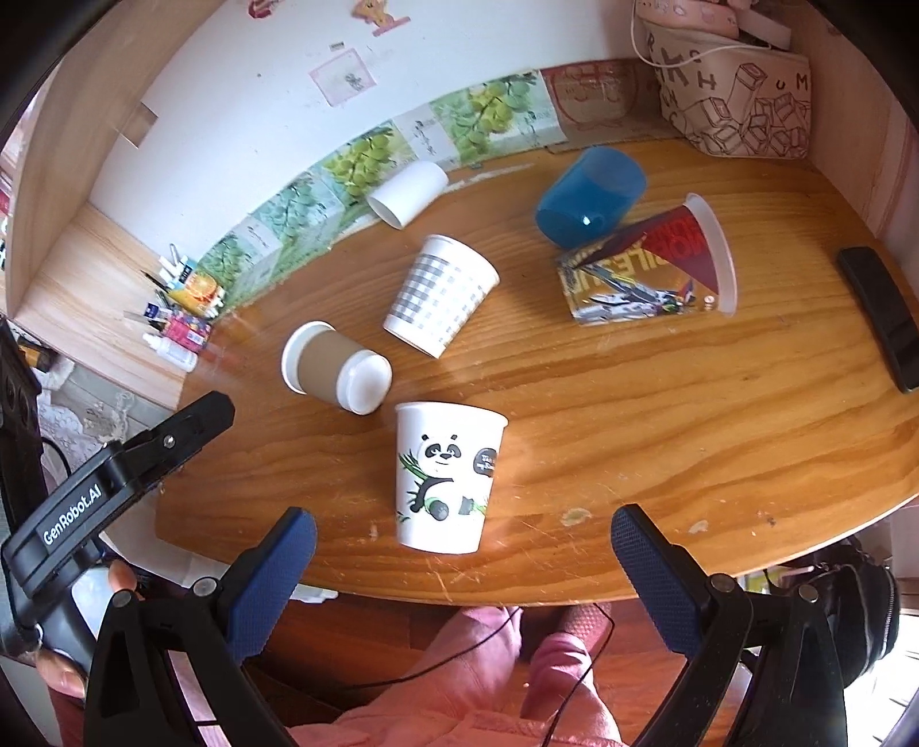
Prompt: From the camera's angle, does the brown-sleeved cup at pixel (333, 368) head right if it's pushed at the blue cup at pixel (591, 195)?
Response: yes

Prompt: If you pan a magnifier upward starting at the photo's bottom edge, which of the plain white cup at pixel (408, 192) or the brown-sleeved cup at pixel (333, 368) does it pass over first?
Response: the brown-sleeved cup

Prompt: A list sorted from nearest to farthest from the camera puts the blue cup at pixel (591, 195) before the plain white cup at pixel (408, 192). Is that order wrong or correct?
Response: correct

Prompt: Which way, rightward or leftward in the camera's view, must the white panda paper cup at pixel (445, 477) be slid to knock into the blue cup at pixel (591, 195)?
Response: rightward

